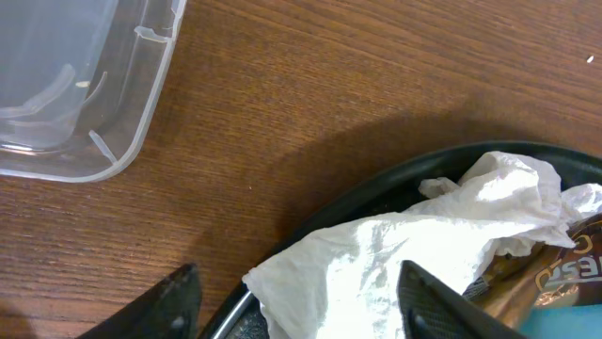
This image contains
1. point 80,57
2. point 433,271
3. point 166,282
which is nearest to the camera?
point 166,282

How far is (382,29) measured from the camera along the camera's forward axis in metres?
0.17

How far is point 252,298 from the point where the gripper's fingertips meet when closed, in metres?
0.04

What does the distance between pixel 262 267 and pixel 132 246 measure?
0.06 meters

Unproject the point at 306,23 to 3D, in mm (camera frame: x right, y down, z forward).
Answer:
(2, -79, 163)

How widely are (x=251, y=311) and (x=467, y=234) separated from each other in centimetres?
9.0

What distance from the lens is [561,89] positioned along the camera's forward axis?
0.19m

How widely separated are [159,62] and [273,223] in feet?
0.30

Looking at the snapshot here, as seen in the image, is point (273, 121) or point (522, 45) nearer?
point (273, 121)

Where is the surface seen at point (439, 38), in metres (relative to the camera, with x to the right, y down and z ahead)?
(0.082, -0.078, 0.180)

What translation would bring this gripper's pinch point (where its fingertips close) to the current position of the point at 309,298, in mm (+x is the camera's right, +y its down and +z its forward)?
(4, 9, 5)

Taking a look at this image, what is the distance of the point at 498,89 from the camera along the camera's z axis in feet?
0.60

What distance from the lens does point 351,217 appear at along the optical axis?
0.445 feet

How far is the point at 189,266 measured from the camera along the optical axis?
0.290ft

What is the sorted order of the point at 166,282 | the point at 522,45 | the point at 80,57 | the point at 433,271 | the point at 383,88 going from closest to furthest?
the point at 166,282
the point at 433,271
the point at 80,57
the point at 383,88
the point at 522,45

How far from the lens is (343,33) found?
6.55 inches

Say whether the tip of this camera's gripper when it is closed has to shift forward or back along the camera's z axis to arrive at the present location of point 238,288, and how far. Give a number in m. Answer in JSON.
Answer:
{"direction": "forward", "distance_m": 0.020}

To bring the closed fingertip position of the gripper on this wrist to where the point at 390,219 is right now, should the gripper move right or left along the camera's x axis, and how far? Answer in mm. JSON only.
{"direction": "right", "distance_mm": 33}

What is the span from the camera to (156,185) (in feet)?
0.44

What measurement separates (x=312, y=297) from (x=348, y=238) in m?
0.02

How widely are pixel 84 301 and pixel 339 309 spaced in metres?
0.10

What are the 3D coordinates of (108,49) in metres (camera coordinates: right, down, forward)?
(-0.086, -0.053, 0.134)

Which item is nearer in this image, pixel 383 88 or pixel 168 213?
pixel 168 213

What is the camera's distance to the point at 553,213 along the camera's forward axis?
11.8 centimetres

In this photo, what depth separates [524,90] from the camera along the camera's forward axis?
18.7cm

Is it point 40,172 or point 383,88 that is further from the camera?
point 383,88

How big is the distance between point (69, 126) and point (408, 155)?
159 mm
